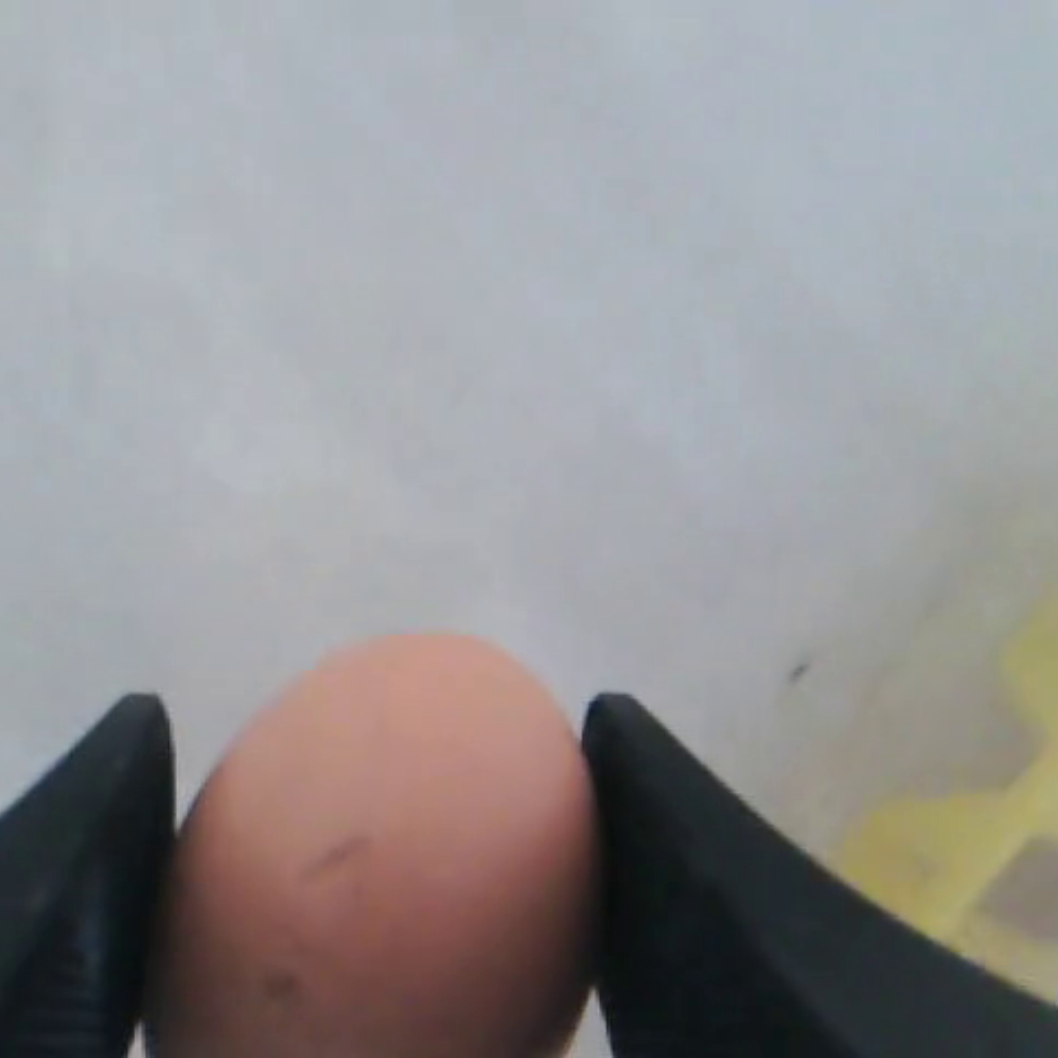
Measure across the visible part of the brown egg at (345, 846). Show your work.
Real size ~ 3.7 cm
Edge pixels: (179, 846), (596, 846)
Apparent size = 596 - 179 = 417 px
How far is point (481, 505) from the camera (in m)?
0.165
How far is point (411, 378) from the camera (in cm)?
15.9
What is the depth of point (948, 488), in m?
0.179
